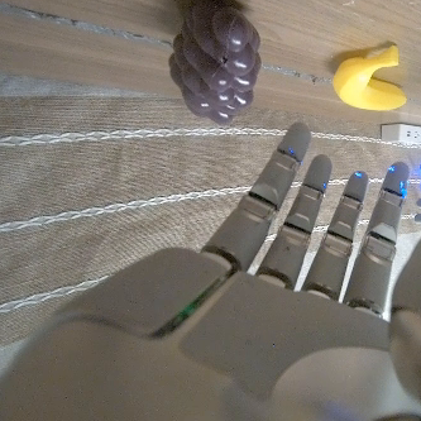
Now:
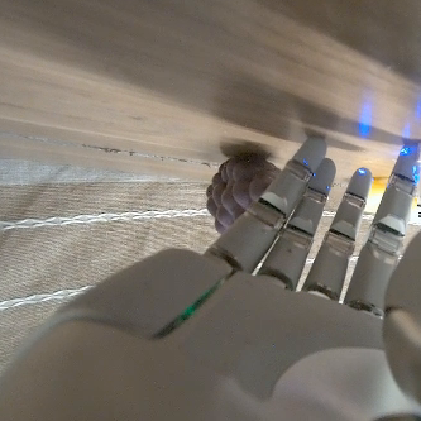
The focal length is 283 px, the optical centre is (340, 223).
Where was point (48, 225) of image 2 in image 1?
[5, 146]
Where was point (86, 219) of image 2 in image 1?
[48, 139]
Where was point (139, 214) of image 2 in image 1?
[107, 134]
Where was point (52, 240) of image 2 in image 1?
[14, 163]
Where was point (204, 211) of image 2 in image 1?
[179, 131]
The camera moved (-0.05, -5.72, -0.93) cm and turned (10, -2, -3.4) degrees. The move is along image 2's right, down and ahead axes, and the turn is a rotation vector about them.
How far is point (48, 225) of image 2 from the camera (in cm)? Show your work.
Match in image 1: (5, 146)
Lens distortion: small, but non-square pixels can throw off triangulation
Estimated depth ≈ 43.0 cm
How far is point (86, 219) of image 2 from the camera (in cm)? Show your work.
Match in image 1: (48, 139)
Lens distortion: small, but non-square pixels can throw off triangulation
Estimated depth ≈ 45.5 cm
